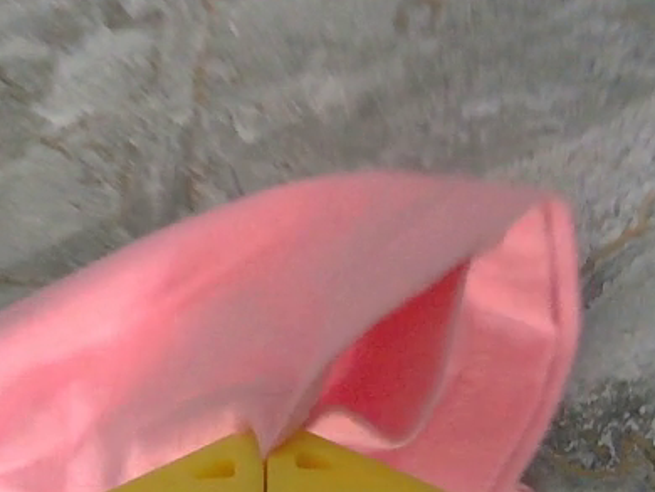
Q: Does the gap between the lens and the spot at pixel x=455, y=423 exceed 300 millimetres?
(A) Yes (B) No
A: B
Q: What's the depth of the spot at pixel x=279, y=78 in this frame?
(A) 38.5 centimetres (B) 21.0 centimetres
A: B
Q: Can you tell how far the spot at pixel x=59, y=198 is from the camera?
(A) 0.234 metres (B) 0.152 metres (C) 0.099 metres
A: A
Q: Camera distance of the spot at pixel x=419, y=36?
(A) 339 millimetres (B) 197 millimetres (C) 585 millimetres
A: B
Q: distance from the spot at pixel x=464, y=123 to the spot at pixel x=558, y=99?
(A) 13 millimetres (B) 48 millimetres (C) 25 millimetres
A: C
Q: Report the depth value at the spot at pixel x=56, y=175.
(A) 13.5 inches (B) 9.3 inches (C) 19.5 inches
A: B
